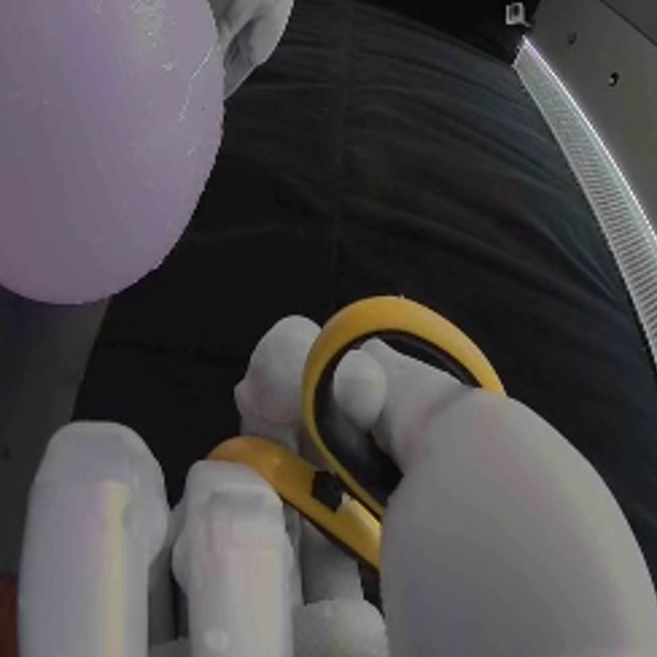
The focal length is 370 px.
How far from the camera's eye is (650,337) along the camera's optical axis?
3.758 ft

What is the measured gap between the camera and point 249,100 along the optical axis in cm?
120.6

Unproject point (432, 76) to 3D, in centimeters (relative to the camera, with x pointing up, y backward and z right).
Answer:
(108.1, -175.0, 51.0)

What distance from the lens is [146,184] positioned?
5.99 inches

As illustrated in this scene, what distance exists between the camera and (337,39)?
1712mm

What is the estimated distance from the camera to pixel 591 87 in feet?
5.291

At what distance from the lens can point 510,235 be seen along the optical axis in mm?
1207

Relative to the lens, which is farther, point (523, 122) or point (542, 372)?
point (523, 122)

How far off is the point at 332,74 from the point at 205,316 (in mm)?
1137

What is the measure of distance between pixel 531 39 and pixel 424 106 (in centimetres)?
154.7

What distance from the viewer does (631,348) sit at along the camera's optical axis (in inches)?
44.27

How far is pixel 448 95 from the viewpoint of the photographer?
1.678 metres

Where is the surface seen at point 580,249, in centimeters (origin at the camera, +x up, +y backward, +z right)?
(32.2, -133.8, 105.9)

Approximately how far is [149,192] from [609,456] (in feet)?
3.926

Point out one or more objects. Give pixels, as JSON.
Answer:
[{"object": "balloon", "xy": [79, 84]}, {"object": "yellow handles", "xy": [381, 405]}]

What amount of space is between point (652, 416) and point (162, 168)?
1521mm

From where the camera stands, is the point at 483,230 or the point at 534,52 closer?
the point at 483,230

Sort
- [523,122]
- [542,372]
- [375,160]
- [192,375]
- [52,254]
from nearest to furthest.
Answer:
[52,254], [192,375], [542,372], [375,160], [523,122]
